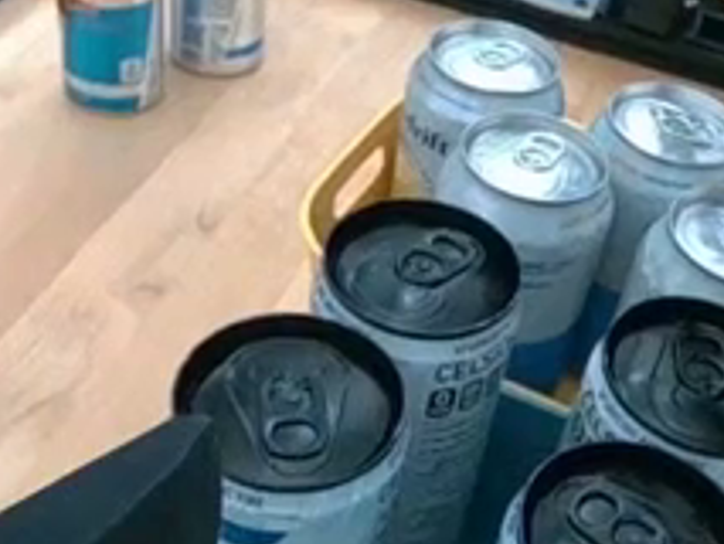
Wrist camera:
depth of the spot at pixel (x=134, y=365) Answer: Around 18.5 in.
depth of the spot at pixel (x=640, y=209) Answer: Around 16.1 in.
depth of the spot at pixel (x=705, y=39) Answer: Around 27.6 in.
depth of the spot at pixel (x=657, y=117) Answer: Around 16.7 in.
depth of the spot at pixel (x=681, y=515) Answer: Around 9.6 in.
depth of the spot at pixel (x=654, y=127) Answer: Around 16.5 in.
